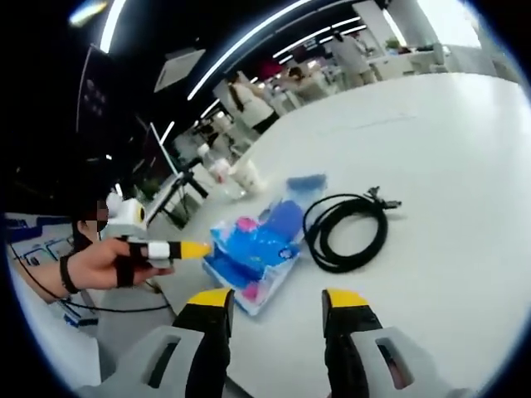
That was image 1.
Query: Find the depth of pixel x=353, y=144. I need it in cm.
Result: 34.9
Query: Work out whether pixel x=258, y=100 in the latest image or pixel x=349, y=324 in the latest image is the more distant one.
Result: pixel x=258, y=100 in the latest image
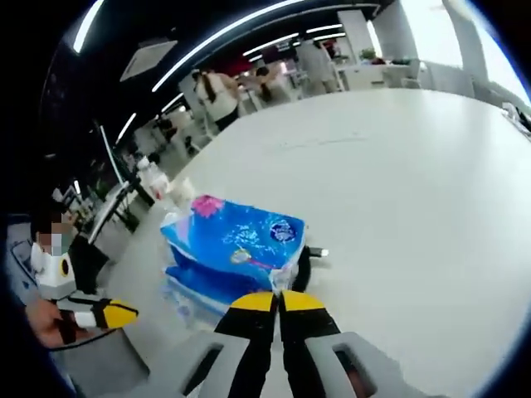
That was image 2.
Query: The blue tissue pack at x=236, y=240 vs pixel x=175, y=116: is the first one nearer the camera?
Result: yes
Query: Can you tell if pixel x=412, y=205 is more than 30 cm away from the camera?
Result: no
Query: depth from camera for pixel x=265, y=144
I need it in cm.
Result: 51.3
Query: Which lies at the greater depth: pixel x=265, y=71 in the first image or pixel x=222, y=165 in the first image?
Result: pixel x=265, y=71 in the first image
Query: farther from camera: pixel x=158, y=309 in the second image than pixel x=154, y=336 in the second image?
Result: yes
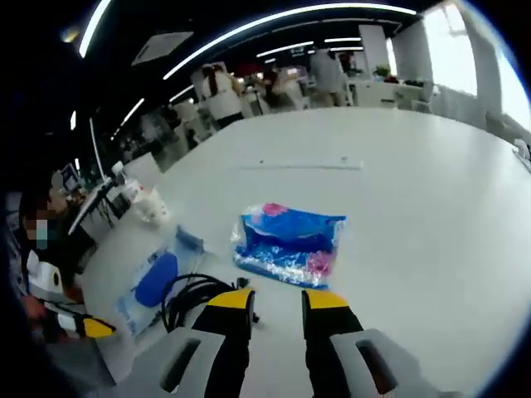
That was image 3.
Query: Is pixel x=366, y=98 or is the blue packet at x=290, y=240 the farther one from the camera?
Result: pixel x=366, y=98
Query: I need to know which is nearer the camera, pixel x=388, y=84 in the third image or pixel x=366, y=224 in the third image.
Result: pixel x=366, y=224 in the third image
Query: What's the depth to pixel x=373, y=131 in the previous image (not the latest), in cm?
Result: 35.2
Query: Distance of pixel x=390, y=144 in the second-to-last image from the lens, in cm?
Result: 29.6
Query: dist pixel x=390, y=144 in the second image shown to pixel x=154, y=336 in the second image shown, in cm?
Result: 58.0
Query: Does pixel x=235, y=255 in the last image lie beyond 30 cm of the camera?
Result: no
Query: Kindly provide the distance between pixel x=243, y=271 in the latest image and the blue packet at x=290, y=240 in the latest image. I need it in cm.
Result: 7.2
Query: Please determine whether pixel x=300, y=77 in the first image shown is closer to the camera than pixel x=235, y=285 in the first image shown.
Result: no
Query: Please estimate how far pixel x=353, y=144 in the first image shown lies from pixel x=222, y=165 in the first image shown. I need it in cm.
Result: 32.3
